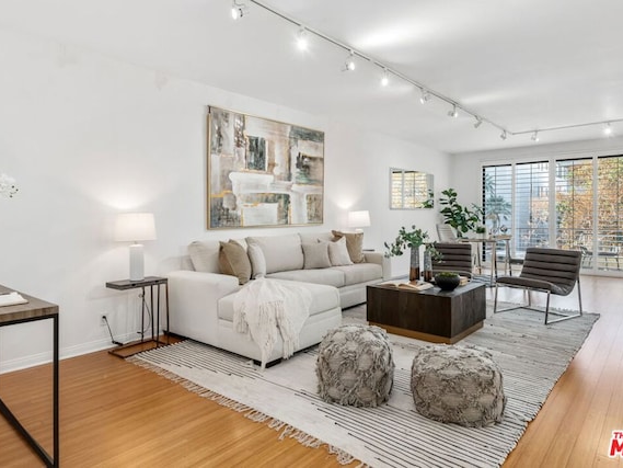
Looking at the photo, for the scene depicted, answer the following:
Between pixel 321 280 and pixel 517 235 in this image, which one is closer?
pixel 321 280

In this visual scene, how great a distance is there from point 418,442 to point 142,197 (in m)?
3.15

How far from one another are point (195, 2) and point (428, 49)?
6.29 feet

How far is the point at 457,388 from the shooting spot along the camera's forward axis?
2241mm

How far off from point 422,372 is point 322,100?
368cm

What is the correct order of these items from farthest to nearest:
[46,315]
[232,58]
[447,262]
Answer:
[447,262] > [232,58] > [46,315]

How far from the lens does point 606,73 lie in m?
4.16

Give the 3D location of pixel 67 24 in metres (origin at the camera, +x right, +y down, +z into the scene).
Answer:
(-1.79, -1.53, 3.06)

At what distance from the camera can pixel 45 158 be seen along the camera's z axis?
3.31 meters

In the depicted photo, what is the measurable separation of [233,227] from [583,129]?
19.4 feet

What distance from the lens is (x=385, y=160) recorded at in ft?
24.0

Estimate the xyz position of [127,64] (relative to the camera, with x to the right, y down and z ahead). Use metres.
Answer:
(-1.67, -1.54, 3.80)

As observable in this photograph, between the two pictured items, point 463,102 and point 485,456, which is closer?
point 485,456

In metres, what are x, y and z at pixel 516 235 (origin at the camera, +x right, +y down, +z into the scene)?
(4.26, 0.02, 8.70)

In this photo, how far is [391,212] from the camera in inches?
296

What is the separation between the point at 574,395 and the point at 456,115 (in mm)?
3779

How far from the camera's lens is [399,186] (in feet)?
25.3

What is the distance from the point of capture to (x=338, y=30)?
316 centimetres

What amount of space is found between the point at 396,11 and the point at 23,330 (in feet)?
11.8

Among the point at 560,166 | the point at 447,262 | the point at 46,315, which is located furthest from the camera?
the point at 560,166

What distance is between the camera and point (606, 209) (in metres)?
7.70

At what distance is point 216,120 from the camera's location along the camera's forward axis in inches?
177

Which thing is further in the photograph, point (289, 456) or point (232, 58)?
point (232, 58)
